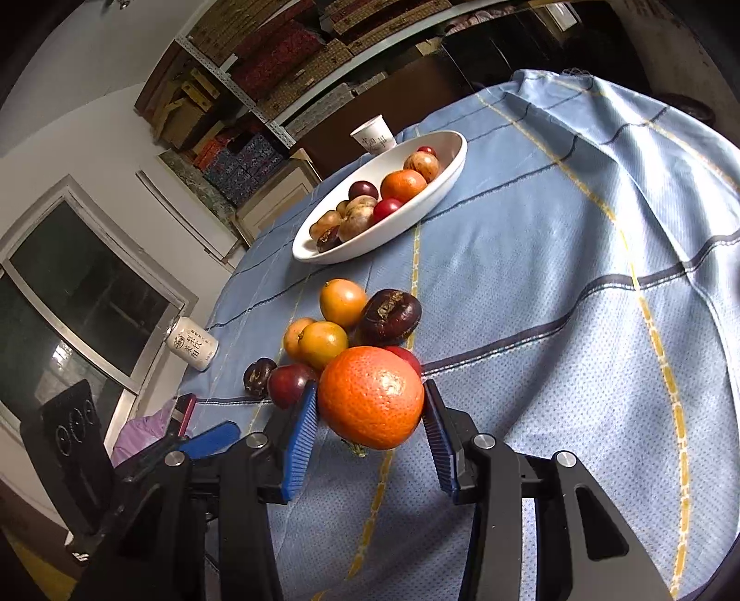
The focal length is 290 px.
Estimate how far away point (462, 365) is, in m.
0.15
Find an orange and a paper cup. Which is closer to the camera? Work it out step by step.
Orange: at (371, 393), depth ~ 10.0 cm
Paper cup: at (373, 134), depth ~ 45.6 cm
Comparison: 10.0 < 45.6
Closer: orange
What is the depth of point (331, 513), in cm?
13.1
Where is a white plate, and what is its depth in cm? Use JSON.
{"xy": [451, 144], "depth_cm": 29.9}
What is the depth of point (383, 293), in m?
0.20
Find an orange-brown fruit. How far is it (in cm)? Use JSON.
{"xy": [402, 184], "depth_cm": 25.3}
